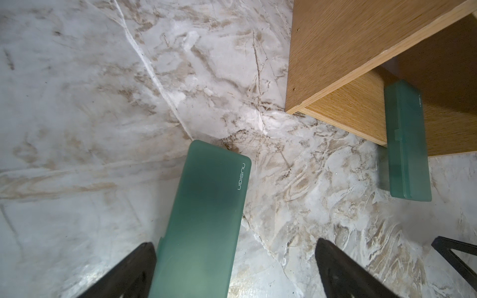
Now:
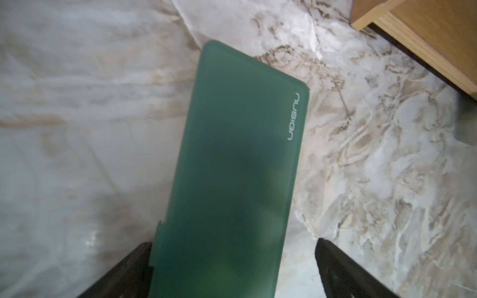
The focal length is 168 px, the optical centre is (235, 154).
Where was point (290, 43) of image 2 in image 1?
[245, 128]
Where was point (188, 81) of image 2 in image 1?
[183, 157]
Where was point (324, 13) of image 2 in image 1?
[267, 107]
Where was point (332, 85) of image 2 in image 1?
[276, 149]
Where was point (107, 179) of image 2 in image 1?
[135, 216]
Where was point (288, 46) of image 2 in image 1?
[244, 129]
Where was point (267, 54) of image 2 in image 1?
[231, 135]
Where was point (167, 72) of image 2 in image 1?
[171, 153]
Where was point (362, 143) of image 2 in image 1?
[301, 185]
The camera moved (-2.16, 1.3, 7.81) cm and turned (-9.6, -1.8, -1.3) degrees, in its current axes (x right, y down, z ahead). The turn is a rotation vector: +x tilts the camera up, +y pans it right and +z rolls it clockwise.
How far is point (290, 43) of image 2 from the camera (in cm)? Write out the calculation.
Match in image 1: (245, 128)
Lens distortion: small, but non-square pixels can throw off triangulation
Estimated depth: about 13.0 cm
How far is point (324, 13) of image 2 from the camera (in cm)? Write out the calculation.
Match in image 1: (267, 107)
Lens distortion: small, but non-square pixels can throw off triangulation
Estimated depth: about 14.1 cm
